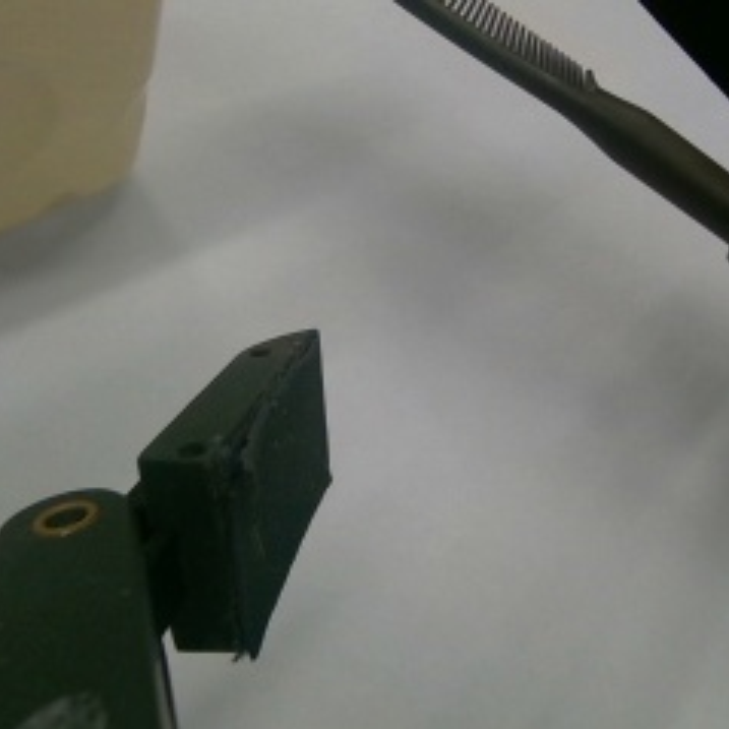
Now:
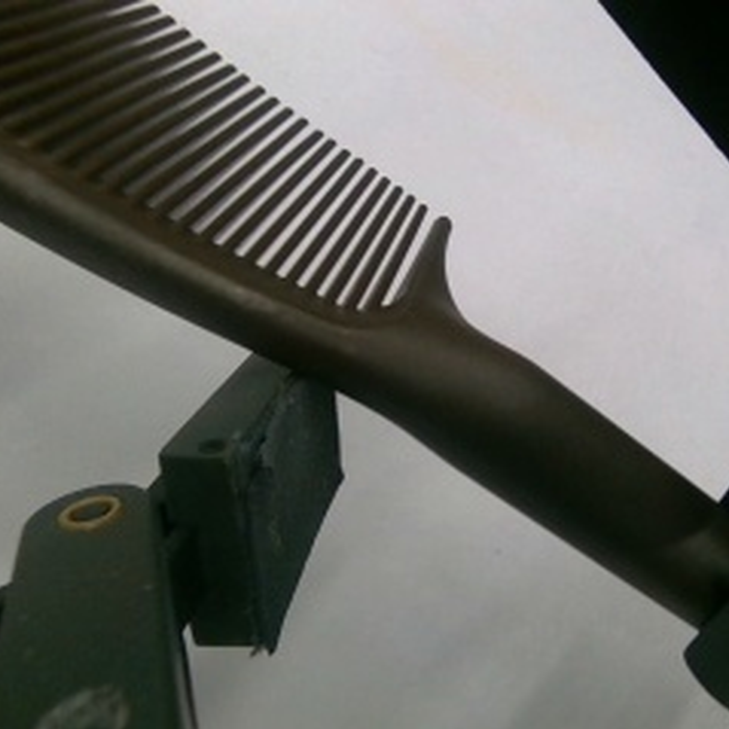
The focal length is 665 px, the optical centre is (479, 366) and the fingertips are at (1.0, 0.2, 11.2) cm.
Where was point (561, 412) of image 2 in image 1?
[660, 133]
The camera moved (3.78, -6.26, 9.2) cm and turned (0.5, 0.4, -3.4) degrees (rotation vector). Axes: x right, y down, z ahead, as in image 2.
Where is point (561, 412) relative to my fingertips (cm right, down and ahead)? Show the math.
Same point in image 1: (660, 133)
Lens distortion: small
Corrected for the turn = (660, 133) rotated by (-0.5, -0.4, 3.4) degrees = (668, 151)
Shift in y = 151 - 412 = -261 px
Pixels from centre = 151 - 366 = -215 px
Depth = (focal length × move down - pixels from centre × move ahead) / shift = (665 × (-6.26) - (-215) × 9.2) / (-261) = (-4162.9 - (-1978)) / (-261) = -2184.9 / (-261) = 8.4 cm
Right of the camera = (x - centre x) × depth / focal length = (561 - 479) × 8.4 / 665 = 1.0 cm
Down from the camera = (y - centre y) × depth / focal length = (412 - 366) × 8.4 / 665 = 0.6 cm
Offset = (right, down, depth) - fingertips = (1.0, 0.6, 8.4) - (1.0, 0.2, 11.2) = (0.0, 0.4, -2.8) cm
Would closing now pinch that exact spot? maybe
